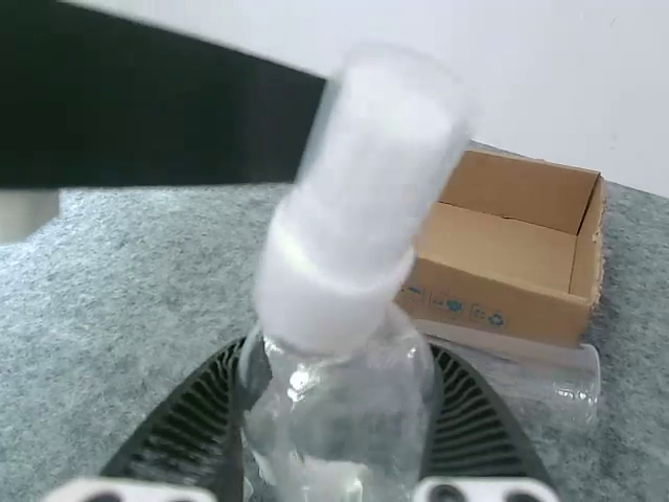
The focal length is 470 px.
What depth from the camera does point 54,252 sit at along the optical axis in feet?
1.170

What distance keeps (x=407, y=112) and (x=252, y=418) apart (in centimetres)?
7.7

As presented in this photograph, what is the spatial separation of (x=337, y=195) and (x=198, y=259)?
0.921ft

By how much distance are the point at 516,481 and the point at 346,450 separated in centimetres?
4.4

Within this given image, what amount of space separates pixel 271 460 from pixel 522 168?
1.062 ft

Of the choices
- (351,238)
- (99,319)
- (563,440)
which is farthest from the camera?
(99,319)

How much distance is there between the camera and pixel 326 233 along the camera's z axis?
0.091 m

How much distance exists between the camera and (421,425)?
109 mm

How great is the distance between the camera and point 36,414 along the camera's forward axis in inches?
9.65

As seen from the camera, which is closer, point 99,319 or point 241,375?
point 241,375

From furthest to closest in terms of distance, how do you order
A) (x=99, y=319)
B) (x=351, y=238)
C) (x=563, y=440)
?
1. (x=99, y=319)
2. (x=563, y=440)
3. (x=351, y=238)

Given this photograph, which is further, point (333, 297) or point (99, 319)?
point (99, 319)

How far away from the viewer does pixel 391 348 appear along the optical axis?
0.367 ft

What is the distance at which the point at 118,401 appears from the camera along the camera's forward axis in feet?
0.824

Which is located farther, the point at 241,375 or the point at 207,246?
the point at 207,246

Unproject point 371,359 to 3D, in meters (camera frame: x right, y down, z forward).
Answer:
(0.006, 0.025, 0.110)

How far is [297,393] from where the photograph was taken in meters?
0.109

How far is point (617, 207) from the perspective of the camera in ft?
1.245

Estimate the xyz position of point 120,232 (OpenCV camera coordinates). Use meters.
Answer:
(-0.178, -0.015, 0.376)

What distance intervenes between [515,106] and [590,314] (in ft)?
1.103

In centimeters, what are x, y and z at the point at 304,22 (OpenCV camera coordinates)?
(-5.3, -30.9, 63.7)

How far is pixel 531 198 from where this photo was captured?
37.8 centimetres
